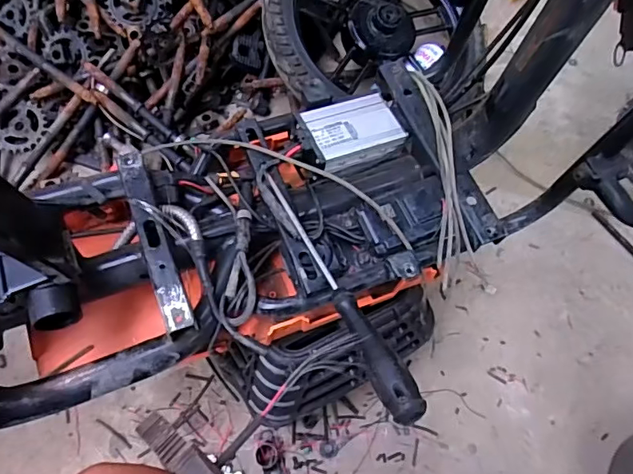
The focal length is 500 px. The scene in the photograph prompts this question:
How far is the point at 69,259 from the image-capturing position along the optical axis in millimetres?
418

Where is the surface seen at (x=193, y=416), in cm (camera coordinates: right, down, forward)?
(-17.1, 25.0, 70.0)

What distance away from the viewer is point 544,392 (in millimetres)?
749

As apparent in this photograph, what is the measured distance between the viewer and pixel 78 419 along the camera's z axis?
0.695 metres

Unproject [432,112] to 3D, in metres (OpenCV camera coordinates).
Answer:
(0.123, -0.132, 0.533)

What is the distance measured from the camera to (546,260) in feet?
2.759

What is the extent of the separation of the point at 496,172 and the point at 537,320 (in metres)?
0.263

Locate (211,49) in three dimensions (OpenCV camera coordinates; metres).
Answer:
(-0.185, -0.331, 0.889)

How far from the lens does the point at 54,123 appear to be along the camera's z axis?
826mm

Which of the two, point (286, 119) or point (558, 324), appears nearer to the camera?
point (286, 119)

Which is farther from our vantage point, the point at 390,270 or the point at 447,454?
the point at 447,454

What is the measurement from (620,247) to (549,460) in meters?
0.383

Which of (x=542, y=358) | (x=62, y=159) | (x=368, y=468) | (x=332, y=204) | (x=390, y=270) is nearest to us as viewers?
(x=390, y=270)

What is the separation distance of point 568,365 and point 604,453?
128 mm

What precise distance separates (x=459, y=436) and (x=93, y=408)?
20.21 inches

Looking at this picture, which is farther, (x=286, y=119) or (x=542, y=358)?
(x=542, y=358)

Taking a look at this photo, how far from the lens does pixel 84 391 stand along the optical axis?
43.4 cm

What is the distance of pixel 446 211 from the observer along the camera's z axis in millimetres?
497

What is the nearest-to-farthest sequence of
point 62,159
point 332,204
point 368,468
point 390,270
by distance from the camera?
point 390,270 → point 332,204 → point 368,468 → point 62,159

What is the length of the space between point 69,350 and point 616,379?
763 millimetres

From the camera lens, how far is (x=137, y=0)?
0.858 meters

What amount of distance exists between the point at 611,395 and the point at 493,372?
18.7 cm

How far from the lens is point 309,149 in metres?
0.517
